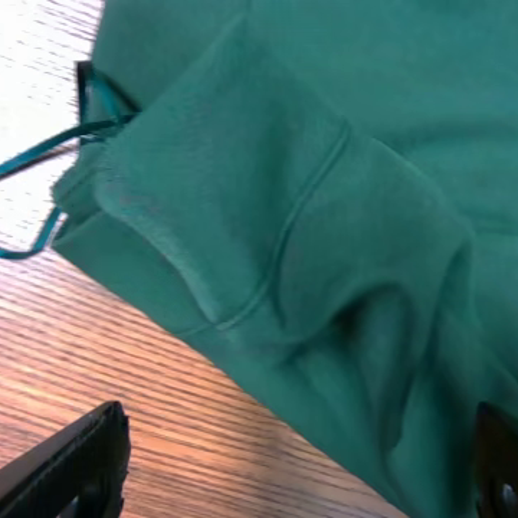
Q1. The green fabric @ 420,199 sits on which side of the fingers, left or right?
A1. right

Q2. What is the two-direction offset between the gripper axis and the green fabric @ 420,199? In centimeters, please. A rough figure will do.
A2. right by 4 cm; up by 2 cm

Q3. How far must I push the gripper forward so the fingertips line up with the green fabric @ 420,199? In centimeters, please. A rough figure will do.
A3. approx. 8 cm

